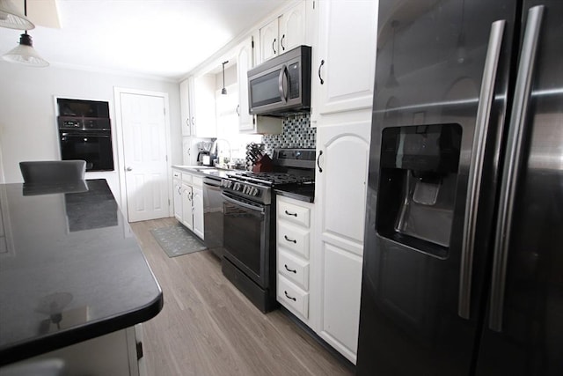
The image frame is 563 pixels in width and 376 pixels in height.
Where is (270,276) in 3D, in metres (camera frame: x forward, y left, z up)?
(2.05, 0.08, -0.65)

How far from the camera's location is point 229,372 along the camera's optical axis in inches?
60.7

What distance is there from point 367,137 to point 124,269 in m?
1.08

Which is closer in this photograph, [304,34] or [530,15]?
[530,15]

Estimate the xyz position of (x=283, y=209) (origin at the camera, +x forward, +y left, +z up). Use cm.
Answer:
(192, -2, -15)

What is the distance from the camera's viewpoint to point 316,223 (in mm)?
1638

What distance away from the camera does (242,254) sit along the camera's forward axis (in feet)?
7.61

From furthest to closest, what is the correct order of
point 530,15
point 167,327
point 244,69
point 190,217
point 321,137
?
1. point 190,217
2. point 244,69
3. point 167,327
4. point 321,137
5. point 530,15

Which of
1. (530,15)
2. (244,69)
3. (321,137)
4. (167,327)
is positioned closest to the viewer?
(530,15)

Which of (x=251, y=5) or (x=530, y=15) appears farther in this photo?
(x=251, y=5)

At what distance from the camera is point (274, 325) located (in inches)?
76.7

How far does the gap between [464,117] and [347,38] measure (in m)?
0.79

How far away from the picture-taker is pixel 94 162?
414cm

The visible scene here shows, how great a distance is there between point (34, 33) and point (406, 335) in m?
4.00

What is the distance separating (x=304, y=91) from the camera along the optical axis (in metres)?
2.01

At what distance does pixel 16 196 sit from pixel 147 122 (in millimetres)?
3143

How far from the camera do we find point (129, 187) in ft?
14.6

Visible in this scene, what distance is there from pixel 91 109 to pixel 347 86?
163 inches

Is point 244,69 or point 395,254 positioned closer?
point 395,254

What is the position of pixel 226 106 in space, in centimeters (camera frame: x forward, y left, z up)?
(408, 80, 118)

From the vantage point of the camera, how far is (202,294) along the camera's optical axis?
2336 millimetres

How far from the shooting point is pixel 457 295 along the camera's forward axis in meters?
0.82

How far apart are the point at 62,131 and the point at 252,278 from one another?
3.62m
